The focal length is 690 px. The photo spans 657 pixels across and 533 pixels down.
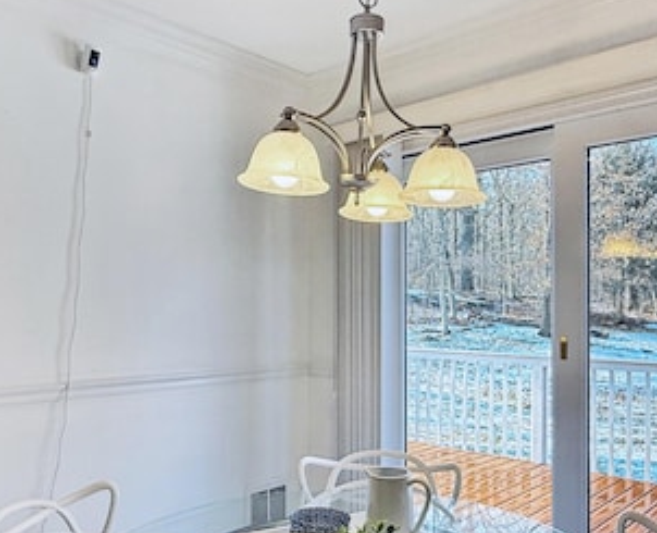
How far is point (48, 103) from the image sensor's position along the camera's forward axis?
263 centimetres

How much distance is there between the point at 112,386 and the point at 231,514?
0.78 metres

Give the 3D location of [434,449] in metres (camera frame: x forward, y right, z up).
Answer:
(3.37, 0.54, -0.92)

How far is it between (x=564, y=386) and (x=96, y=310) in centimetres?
175

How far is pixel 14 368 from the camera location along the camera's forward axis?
2.46 meters

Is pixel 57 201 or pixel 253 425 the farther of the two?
pixel 253 425

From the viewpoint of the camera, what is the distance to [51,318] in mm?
2564

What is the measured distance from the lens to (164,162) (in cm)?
295

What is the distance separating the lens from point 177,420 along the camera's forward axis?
2.89 metres

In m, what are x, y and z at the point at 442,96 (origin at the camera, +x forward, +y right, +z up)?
(2.85, 0.47, 0.67)

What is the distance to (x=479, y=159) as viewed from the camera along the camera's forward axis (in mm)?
2853

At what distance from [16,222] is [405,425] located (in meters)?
1.73

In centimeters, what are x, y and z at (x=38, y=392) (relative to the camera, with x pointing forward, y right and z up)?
(250, -100, -45)

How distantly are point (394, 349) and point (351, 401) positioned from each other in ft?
1.03

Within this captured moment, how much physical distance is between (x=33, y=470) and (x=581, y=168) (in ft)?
7.21

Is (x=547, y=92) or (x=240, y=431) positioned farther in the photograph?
(x=240, y=431)

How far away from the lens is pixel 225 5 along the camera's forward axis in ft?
8.99

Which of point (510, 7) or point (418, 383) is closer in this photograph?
point (510, 7)

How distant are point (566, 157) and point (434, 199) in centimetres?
111

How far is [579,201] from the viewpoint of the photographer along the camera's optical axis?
2.44 m

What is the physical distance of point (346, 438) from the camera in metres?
3.15
